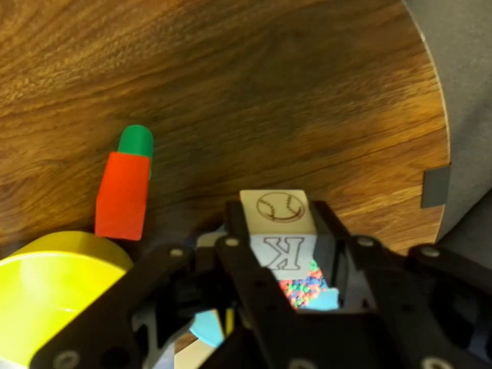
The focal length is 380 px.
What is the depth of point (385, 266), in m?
0.108
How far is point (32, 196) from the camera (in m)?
0.357
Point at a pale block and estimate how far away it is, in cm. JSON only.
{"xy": [280, 231], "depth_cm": 15.2}
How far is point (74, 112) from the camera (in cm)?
31.6
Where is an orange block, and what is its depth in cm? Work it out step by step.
Location: (124, 197)
Opposite edges: (97, 193), (146, 198)
Span in the image = sqrt((146 - 97)**2 + (198 - 193)**2) = 49 px
Actual span ~ 3.0 cm
Depth = focal length * actual span / span in the image = 380 * 3.0 / 49 = 23.3 cm
